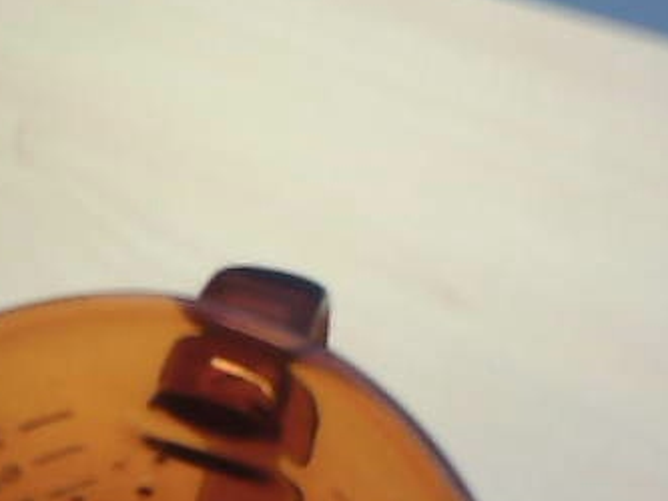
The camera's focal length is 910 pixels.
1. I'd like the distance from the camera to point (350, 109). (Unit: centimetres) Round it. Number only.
36
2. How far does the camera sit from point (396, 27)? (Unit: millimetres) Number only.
404
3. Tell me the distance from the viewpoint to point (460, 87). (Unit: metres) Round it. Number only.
0.37
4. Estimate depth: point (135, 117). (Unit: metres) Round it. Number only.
0.34
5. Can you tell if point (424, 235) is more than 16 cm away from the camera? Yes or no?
Yes.
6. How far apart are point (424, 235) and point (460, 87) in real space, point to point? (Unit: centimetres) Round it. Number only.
9
